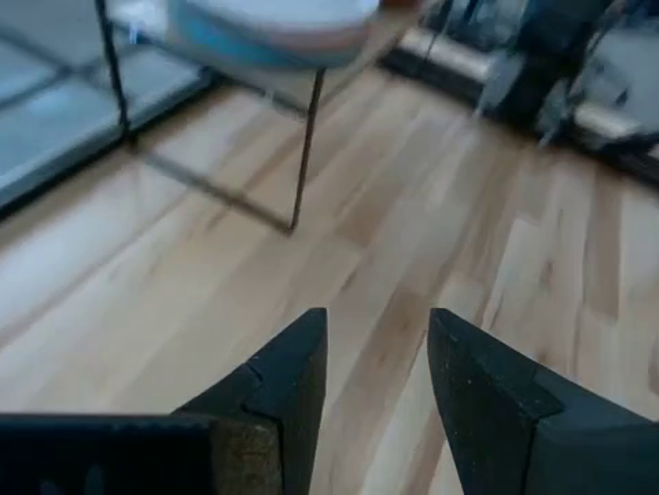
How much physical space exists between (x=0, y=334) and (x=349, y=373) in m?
0.26

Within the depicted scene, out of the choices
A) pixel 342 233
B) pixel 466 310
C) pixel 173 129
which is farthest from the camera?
pixel 173 129

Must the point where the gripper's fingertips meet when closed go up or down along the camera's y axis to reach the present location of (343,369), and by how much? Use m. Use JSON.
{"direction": "down", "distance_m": 0.078}

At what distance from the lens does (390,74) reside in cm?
70.7

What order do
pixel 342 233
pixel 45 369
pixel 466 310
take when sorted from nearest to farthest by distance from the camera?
pixel 45 369 → pixel 466 310 → pixel 342 233

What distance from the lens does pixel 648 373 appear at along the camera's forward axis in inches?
16.27

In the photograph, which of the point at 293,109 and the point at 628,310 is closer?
the point at 293,109

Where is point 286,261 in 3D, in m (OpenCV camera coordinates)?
(-0.040, 0.014, 0.420)

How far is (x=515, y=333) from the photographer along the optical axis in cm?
41.5

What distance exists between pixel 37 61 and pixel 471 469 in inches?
94.85

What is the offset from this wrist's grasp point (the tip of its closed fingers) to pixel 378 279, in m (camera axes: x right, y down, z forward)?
(0.034, 0.011, 0.318)

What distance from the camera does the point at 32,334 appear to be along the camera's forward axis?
1.086ft

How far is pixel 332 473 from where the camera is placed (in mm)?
306

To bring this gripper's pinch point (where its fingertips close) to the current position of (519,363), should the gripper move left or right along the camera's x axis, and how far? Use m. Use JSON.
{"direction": "right", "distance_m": 0.019}

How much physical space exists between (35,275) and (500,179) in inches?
20.53

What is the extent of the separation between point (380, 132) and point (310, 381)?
55.3cm

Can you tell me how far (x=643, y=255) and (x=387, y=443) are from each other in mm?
421

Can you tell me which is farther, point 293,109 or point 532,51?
point 532,51

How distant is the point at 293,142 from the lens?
543 mm

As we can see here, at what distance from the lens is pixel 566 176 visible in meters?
0.61

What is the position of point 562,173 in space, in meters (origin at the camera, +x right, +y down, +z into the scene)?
(0.328, -0.104, 0.614)

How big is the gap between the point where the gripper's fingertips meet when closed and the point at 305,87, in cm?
27.8

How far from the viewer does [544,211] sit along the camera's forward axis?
0.55m

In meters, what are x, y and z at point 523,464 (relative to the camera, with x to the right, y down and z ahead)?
(0.028, 0.031, 0.062)

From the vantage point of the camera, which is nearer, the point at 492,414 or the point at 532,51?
the point at 492,414

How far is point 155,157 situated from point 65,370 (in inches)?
9.59

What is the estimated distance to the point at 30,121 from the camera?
157.6 centimetres
